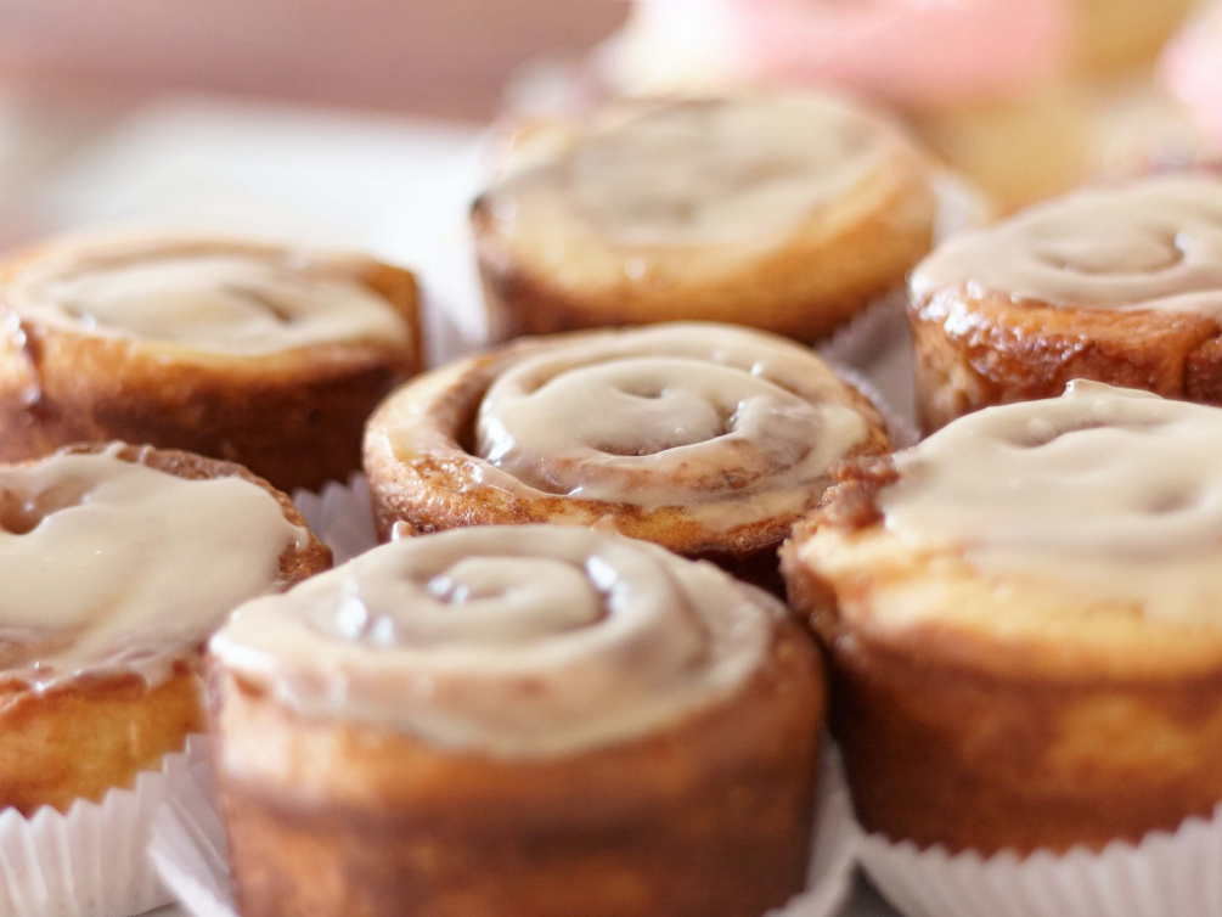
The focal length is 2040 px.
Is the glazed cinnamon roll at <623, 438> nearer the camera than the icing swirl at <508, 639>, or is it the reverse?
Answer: The icing swirl sits closer.
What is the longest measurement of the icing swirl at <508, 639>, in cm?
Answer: I'd guess 6.2 centimetres.
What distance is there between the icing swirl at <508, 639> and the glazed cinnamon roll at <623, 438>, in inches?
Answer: 2.4 inches
